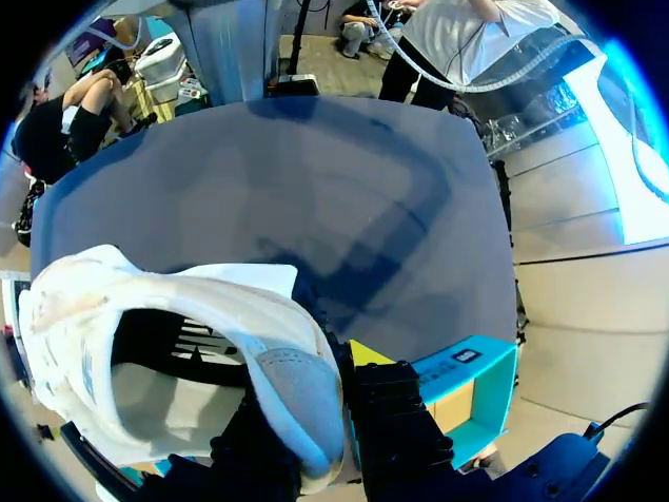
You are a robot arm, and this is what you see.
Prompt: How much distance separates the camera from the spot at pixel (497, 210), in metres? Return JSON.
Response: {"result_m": 0.543}

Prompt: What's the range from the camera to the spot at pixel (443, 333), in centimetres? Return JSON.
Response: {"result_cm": 44.5}

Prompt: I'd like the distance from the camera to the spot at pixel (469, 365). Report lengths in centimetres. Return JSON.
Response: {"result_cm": 33.5}

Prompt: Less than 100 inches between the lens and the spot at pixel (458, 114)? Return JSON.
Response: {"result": true}

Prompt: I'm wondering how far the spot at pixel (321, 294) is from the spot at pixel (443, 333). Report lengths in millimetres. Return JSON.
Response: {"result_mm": 298}

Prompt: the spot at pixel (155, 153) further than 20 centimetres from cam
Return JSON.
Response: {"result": true}

